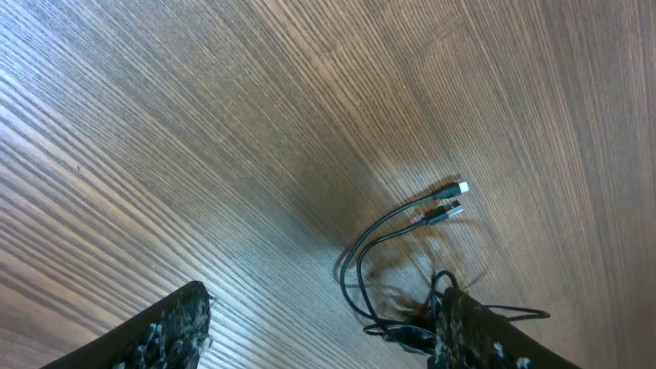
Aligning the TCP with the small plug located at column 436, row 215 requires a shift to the right.
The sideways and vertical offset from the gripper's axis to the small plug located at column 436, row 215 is 89 mm right and 72 mm down.
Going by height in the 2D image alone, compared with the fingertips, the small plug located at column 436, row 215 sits higher.
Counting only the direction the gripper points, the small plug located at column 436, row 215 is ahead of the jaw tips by 166 mm.
